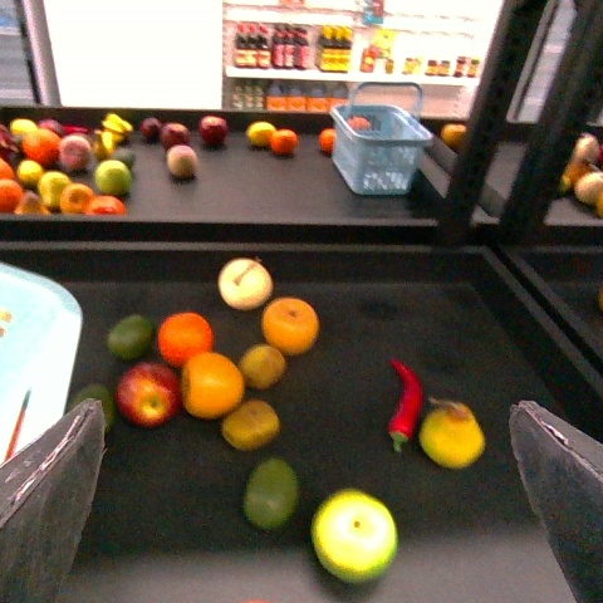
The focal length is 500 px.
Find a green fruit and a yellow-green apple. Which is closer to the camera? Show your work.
Green fruit: at (271, 494), depth ≈ 53.8 cm
Yellow-green apple: at (353, 534), depth ≈ 48.8 cm
Compare the depths: 48.8 < 53.8
Closer: yellow-green apple
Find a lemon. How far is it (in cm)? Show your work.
Location: (451, 434)
Edge pixels: (421, 425), (485, 446)
Apparent span = √((485 − 421)² + (446 − 425)²) = 67 px
True span ≈ 8.0 cm
Depth = focal length × true span ÷ apparent span = 500 × 8.0 ÷ 67 = 59.7 cm
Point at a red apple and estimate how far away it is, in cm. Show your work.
Location: (147, 393)
Edge pixels: (116, 395), (180, 395)
Apparent span = 180 − 116 = 64 px
True span ≈ 8.0 cm
Depth = focal length × true span ÷ apparent span = 500 × 8.0 ÷ 64 = 62.5 cm
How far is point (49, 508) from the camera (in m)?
0.08
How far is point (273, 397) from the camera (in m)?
0.71
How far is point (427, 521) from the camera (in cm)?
57.1
